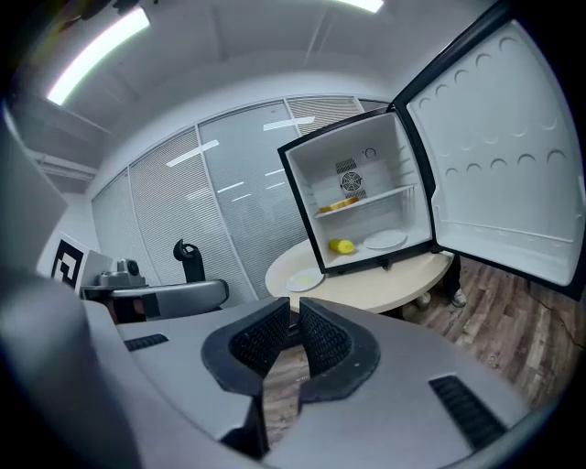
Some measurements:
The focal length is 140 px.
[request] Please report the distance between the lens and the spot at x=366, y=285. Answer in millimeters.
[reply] 359 millimeters
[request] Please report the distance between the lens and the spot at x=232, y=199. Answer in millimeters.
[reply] 1320 millimeters
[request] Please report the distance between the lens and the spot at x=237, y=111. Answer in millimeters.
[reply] 1262 millimeters
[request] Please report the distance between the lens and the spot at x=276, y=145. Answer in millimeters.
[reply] 1366 millimeters
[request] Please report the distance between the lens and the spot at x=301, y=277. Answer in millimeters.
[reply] 535 millimeters
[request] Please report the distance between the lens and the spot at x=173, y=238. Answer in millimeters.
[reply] 1225 millimeters
